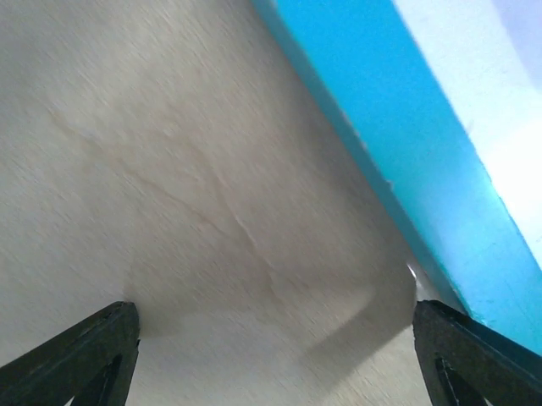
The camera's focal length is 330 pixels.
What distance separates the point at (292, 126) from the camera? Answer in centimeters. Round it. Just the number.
8
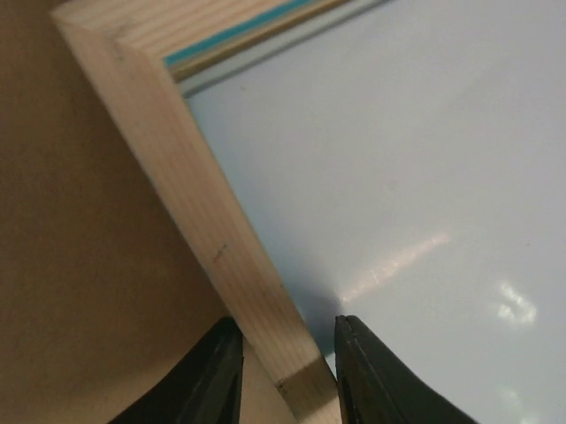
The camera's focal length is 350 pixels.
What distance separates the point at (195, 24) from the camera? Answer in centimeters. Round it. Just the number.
8
